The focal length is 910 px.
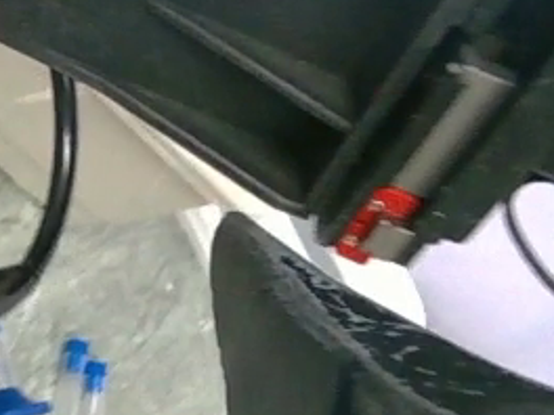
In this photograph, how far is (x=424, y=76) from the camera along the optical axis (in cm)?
17.2

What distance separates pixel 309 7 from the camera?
177 mm

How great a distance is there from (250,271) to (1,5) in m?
0.096

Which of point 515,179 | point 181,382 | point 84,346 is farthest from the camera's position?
point 181,382

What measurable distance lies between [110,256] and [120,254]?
0.011 metres

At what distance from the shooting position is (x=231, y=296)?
13.4 cm

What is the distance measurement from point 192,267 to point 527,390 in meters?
0.551

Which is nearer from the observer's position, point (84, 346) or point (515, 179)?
point (515, 179)

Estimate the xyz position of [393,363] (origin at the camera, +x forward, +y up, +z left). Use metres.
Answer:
(0.090, -0.014, -0.010)

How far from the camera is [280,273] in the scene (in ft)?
0.379

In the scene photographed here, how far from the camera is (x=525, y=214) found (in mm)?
820

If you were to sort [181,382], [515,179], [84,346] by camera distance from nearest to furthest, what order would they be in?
[515,179]
[84,346]
[181,382]

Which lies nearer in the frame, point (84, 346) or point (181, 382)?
point (84, 346)

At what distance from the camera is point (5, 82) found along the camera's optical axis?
423mm

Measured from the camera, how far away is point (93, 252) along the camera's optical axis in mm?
559

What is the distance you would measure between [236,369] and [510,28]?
0.261 ft

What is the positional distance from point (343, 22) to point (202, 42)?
0.028 m

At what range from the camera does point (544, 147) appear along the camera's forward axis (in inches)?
6.76

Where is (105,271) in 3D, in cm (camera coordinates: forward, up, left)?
(56.5, -4.0, 10.7)

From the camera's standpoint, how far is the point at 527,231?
2.699 feet

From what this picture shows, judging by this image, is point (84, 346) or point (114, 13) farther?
point (84, 346)

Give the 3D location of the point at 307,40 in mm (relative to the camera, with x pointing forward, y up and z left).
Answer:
(182, 33, -5)

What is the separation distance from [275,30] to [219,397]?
0.469m
